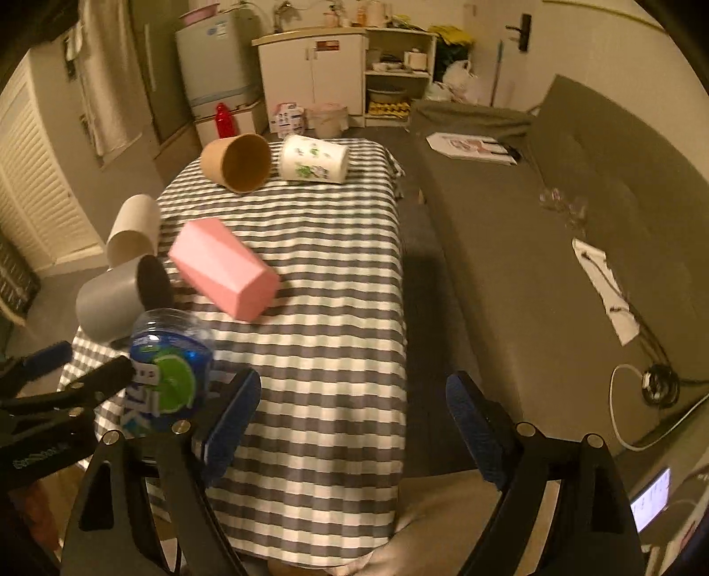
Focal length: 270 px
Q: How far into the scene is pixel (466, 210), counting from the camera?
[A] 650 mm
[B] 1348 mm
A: [A]
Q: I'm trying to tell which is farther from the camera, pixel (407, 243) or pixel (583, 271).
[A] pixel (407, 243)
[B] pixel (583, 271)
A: [A]
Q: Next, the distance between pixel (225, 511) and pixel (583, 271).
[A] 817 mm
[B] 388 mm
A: [A]
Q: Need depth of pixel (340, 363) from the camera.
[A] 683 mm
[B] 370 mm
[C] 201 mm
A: [C]
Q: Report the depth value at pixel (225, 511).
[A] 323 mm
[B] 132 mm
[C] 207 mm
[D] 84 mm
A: [B]
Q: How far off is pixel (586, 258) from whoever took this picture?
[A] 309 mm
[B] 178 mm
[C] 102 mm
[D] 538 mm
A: [D]
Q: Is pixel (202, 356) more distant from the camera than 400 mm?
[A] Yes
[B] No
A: [B]
